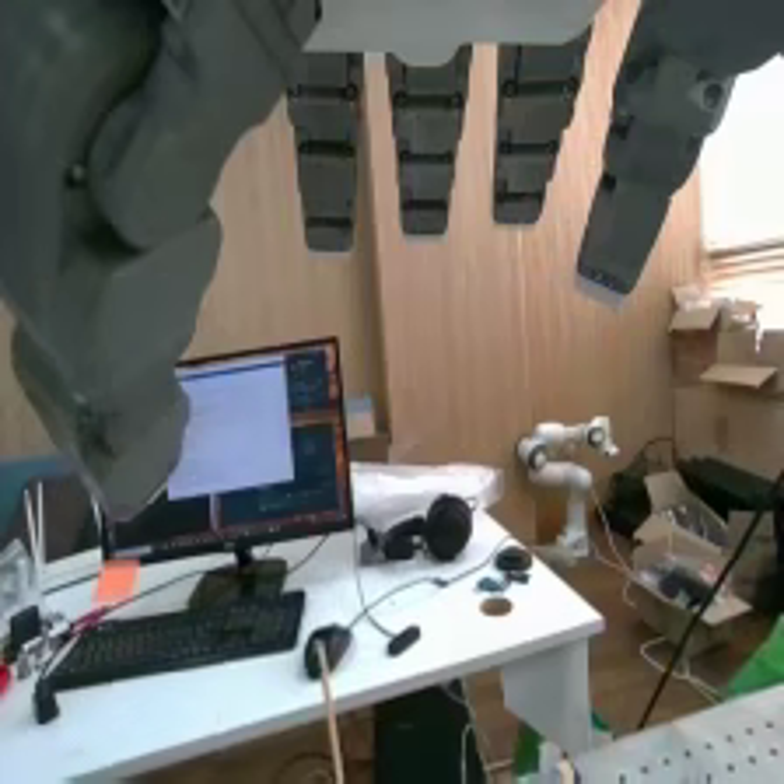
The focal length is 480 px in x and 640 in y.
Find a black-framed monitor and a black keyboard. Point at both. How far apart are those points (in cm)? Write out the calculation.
Black-framed monitor: at (264, 453), depth: about 104.4 cm
Black keyboard: at (106, 652), depth: about 86.9 cm
Offset in the image plane: about 35.4 cm
Depth offset = 104.4 - 86.9 = 17.5 cm
Distance = sqrt(offset in the image plane^2 + depth offset^2) = sqrt(35.4^2 + 17.5^2) = 39.5 cm
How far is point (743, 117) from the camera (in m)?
2.816
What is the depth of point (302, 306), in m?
2.701
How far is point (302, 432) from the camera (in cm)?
105.0
